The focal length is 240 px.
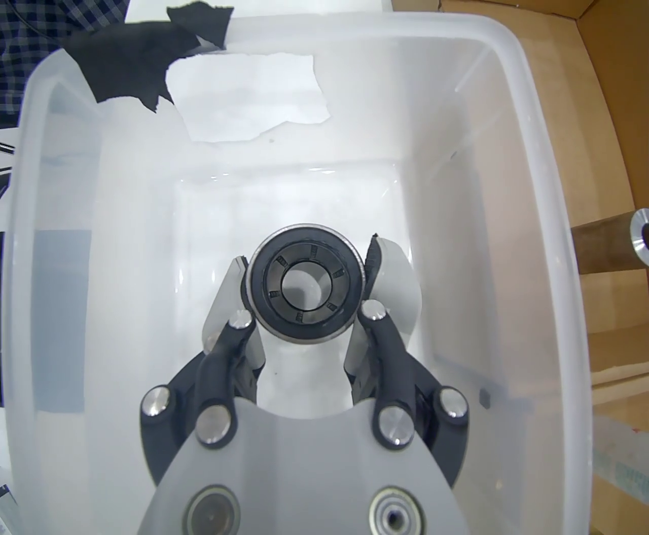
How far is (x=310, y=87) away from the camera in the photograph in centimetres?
10.9

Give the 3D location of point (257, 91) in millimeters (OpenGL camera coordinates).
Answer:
(-27, 77, -109)

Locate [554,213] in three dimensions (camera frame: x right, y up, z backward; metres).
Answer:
(0.083, 0.016, -0.079)

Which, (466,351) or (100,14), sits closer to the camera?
(466,351)

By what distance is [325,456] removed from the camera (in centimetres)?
5.2

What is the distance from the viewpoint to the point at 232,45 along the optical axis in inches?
3.41

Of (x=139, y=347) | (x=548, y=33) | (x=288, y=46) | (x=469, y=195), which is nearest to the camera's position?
(x=288, y=46)

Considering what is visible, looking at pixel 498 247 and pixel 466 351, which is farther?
pixel 466 351

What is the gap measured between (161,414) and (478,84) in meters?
0.168

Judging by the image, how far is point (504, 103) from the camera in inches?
3.51

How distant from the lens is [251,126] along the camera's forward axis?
132 mm

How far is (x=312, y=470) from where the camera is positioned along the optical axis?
0.163 feet

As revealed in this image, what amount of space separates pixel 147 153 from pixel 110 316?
0.110 m

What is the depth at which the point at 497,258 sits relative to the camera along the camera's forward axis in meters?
0.100

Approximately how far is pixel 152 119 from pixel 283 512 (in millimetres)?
160

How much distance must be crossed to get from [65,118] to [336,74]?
0.383ft

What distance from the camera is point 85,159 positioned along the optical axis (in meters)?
0.107

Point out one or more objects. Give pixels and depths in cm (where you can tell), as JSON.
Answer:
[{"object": "clear plastic bin", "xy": [550, 303]}, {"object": "white paper label", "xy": [248, 97], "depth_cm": 11.2}]
